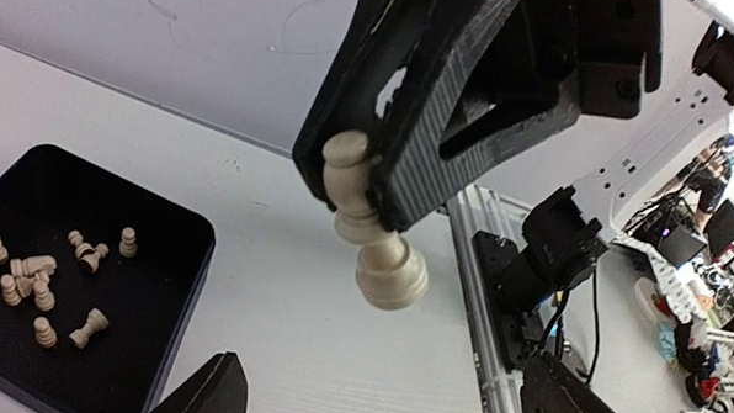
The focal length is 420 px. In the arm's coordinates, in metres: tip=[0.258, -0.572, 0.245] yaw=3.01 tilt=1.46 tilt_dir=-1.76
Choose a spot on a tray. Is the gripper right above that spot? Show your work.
Tray: pixel (96, 388)
Spot straight below the gripper: below the image
Gap right in the image ~ -0.113 m
Gap up in the image ~ 0.048 m
Image right, in the arm's axes = (cos(yaw), sin(yaw)) = (cos(3.01), sin(3.01)) = (-0.991, 0.131)
Image up, in the arm's axes = (-sin(yaw), cos(yaw)) = (-0.131, -0.991)
Move = gap right * image right + gap up * image up = -0.113 * (-0.991, 0.131) + 0.048 * (-0.131, -0.991) = (0.106, -0.062) m
New position = tip + move = (0.258, -0.572) + (0.106, -0.062) = (0.364, -0.634) m
Length of the move = sqrt(0.106**2 + (-0.062)**2) = 0.123 m
Lined up (within 0.02 m)? 0.123 >= 0.02, so no
